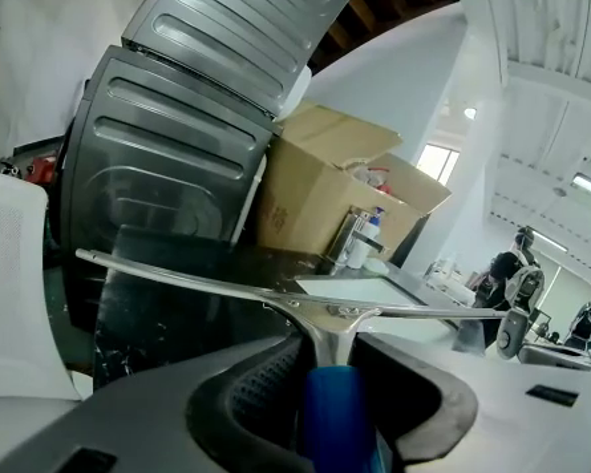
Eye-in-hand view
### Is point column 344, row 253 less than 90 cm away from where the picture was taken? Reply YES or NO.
YES

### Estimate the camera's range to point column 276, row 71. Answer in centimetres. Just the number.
51.3

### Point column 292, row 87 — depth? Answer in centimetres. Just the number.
56.5

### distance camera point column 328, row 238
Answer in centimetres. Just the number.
59.8

